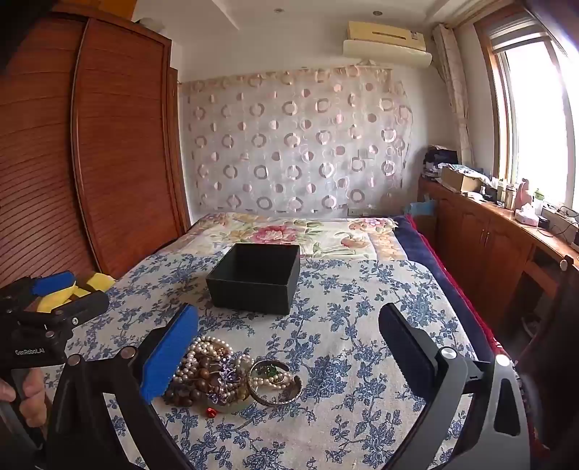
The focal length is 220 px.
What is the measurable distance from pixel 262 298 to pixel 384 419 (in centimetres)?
23.2

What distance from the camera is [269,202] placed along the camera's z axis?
226.5cm

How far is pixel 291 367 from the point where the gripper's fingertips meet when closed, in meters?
0.16

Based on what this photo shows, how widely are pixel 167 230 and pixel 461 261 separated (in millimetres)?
2054

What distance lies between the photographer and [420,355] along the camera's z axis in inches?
2.52

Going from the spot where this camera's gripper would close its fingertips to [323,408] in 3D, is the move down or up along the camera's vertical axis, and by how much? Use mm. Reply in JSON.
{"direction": "down", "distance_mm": 136}

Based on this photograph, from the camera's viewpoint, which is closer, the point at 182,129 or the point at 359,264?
the point at 359,264

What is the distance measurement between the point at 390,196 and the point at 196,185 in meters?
2.06

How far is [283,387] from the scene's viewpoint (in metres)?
0.21

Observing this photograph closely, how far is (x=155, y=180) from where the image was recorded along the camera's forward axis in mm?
1132

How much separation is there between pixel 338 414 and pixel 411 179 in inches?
90.55

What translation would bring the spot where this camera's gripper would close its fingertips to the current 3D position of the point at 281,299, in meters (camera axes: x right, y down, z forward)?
(-0.010, 0.043, 0.183)

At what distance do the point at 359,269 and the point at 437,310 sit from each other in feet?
0.59

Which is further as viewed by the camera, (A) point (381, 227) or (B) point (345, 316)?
(A) point (381, 227)

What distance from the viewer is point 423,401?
16.7 cm

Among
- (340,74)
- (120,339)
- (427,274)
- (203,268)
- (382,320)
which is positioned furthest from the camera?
(340,74)

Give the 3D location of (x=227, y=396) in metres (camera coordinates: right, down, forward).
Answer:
(-0.064, 0.159, 0.186)

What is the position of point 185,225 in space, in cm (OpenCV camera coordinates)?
(-78.0, -14.1, 156.0)

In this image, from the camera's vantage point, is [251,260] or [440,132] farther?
[440,132]

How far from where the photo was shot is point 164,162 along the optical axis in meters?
1.20

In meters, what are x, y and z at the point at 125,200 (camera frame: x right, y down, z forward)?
(-0.833, -0.221, 0.905)

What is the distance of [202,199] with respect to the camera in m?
2.33

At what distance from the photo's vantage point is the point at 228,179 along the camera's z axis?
86.96 inches

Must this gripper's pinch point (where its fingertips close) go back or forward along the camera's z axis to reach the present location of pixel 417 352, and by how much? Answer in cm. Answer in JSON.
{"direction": "back", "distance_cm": 6.3}

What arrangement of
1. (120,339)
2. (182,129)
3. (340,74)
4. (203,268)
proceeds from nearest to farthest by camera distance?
1. (120,339)
2. (203,268)
3. (340,74)
4. (182,129)

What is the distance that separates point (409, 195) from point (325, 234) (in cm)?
131.4

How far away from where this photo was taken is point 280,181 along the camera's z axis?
85.10 inches
